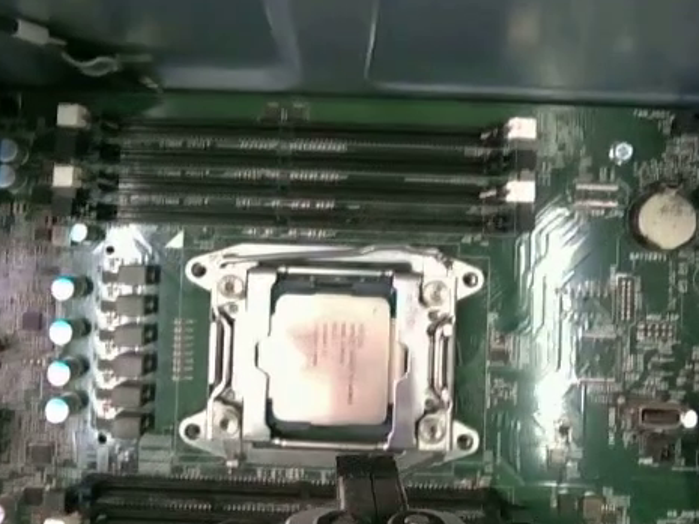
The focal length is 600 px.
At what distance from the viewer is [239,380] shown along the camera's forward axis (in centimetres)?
20.1

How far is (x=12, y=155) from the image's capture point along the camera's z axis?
7.79 inches

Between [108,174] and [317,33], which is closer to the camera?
[317,33]

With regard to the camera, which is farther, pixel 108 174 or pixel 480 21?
pixel 108 174

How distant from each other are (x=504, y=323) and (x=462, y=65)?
0.289ft

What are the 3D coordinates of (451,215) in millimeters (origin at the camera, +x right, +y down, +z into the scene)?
(35, -16, 207)

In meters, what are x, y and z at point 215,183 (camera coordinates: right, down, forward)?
(-0.046, -0.027, 0.205)

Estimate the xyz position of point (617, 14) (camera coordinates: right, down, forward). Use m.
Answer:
(0.064, -0.059, 0.142)

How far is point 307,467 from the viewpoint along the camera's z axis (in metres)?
0.206

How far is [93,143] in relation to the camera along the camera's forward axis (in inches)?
7.74

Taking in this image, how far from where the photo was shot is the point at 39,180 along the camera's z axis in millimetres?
206

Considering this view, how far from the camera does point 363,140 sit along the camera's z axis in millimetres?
207

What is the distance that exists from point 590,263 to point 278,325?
4.33 inches

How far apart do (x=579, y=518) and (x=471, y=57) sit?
0.159 metres

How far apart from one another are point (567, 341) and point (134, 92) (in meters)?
0.175

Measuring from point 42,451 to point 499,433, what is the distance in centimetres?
15.9

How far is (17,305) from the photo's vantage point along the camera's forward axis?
205 mm

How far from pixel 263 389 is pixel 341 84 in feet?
0.349

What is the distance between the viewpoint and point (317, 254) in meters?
0.203

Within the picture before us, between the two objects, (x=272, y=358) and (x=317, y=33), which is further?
(x=272, y=358)

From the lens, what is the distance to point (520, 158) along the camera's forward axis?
0.632 feet
